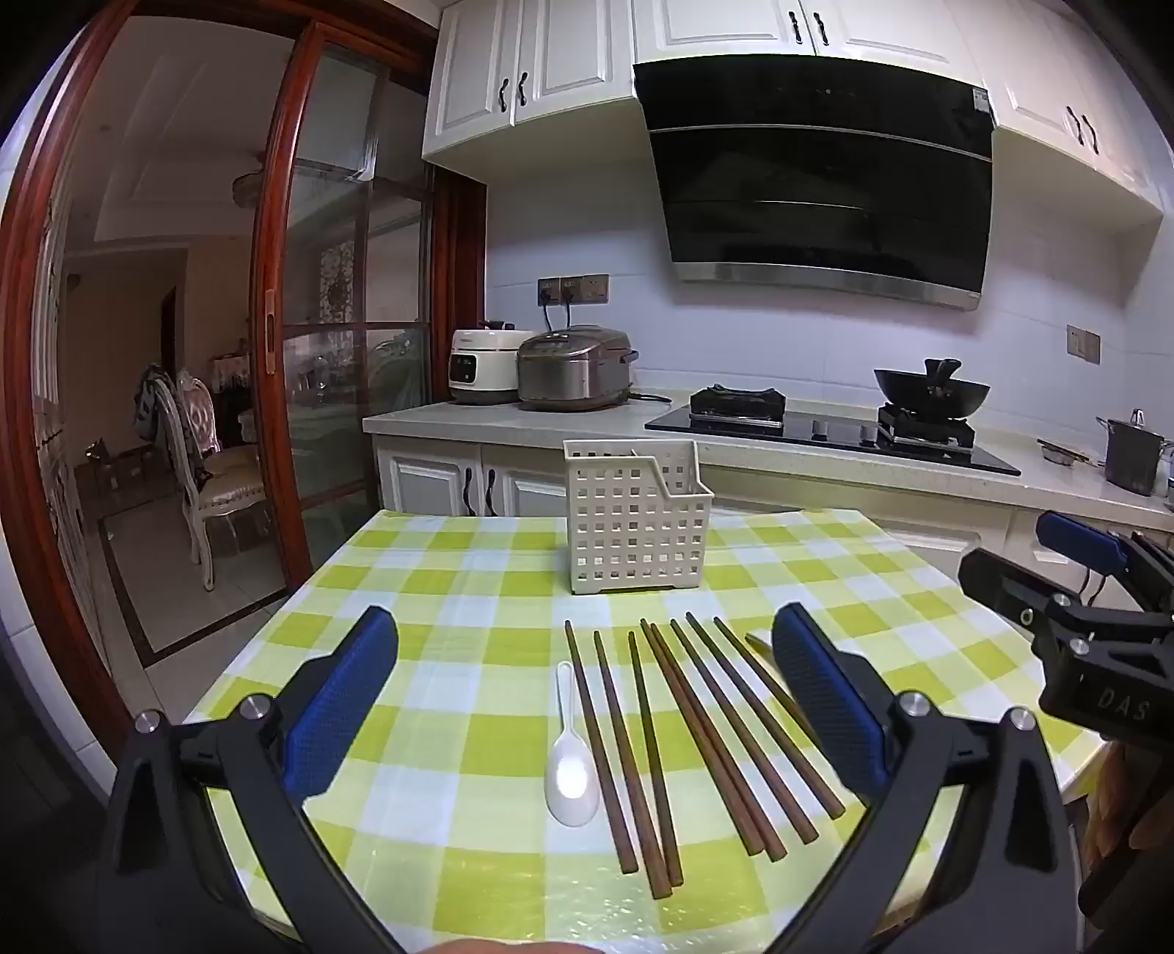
The cream plastic lattice utensil basket has a width of 5.7 inches.
Given the black range hood and the green-and-white checked cloth, the farther one from the lens is the black range hood.
